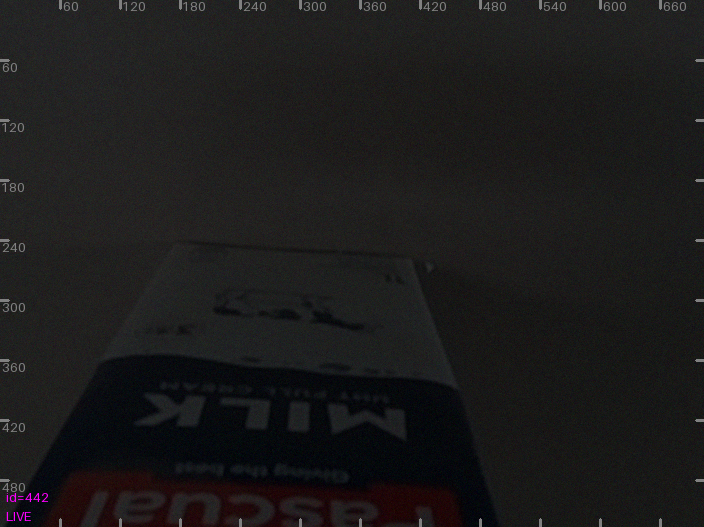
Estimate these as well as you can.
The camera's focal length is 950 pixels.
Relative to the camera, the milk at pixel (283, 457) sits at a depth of 150 mm.
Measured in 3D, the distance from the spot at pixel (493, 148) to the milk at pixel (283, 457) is 163 mm.
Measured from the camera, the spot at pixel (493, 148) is 289 mm away.
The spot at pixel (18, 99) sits 279 mm from the camera.
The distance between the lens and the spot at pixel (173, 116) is 283 mm.
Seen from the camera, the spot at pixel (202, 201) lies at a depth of 290 mm.
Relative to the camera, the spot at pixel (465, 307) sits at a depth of 301 mm.
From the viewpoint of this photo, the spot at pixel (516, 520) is 320 mm away.
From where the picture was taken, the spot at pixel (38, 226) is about 289 mm away.
